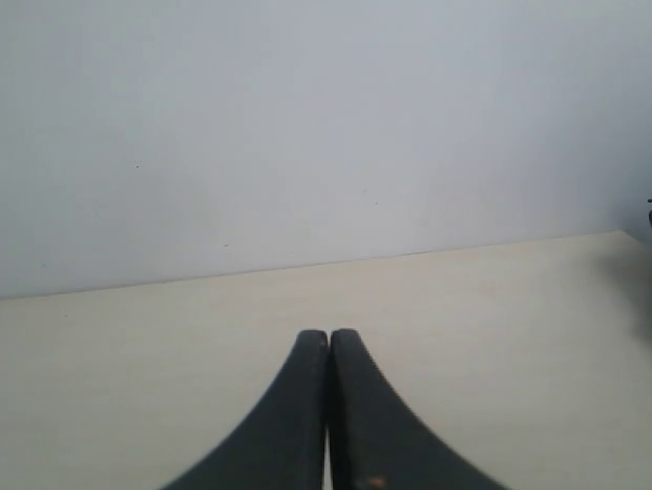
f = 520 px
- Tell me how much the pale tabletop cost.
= I can't tell what the tabletop cost from a photo.
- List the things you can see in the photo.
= I can see a pale, flat surface, a plain light wall behind it, two dark gripper fingers, and part of a dark object at the right edge.
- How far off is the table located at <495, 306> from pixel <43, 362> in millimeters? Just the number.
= 493
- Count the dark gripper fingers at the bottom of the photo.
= There are two dark gripper fingers.
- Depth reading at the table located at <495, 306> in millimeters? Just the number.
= 585
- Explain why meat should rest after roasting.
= Resting lets the juices settle back through the meat, so less runs out when it's carved.
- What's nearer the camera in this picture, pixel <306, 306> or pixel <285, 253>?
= pixel <306, 306>
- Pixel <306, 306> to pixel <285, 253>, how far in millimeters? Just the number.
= 125
